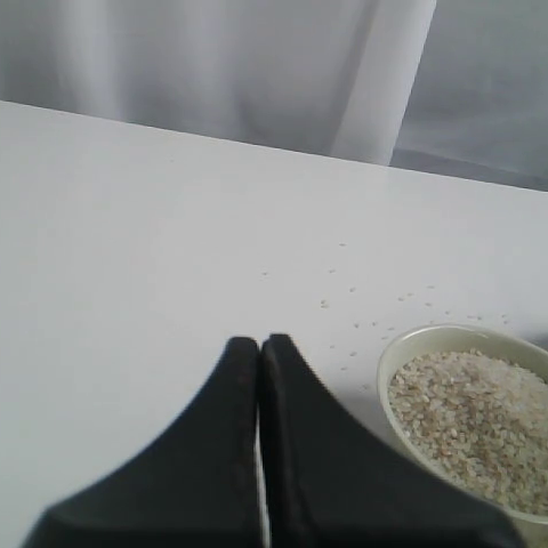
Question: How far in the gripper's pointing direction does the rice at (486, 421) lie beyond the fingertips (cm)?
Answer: 14.7 cm

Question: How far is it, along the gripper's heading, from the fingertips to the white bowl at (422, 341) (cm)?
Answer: 19.5 cm

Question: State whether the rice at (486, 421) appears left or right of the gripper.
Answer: right

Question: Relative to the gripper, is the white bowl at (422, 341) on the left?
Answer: no

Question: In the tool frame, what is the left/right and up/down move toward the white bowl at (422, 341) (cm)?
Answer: right 9.9 cm / down 9.9 cm

